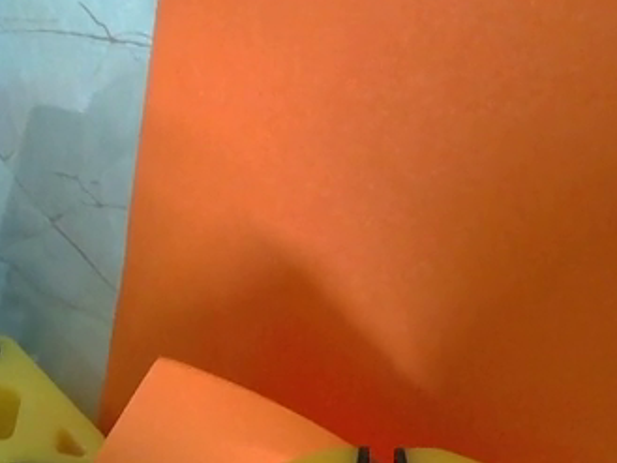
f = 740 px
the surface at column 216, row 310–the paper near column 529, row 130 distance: 59 mm
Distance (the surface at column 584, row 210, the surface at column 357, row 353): 39 mm
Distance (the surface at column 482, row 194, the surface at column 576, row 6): 24 mm
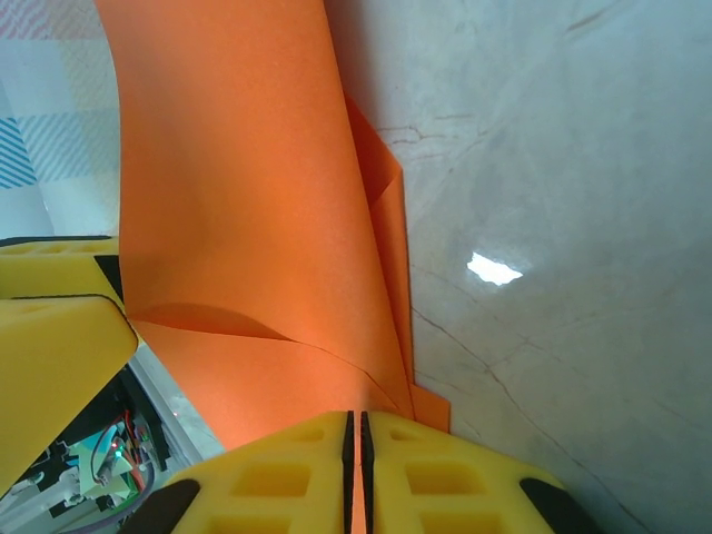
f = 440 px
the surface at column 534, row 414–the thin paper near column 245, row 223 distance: 65 mm
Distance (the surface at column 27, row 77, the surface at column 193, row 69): 354 mm
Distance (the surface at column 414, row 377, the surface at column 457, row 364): 12 mm
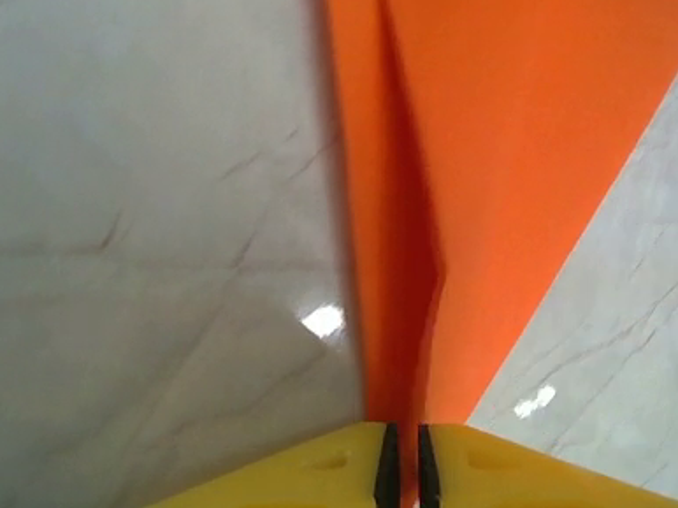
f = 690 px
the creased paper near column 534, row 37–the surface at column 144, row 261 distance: 64 mm
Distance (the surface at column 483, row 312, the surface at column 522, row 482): 36 mm
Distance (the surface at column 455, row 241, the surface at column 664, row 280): 64 mm
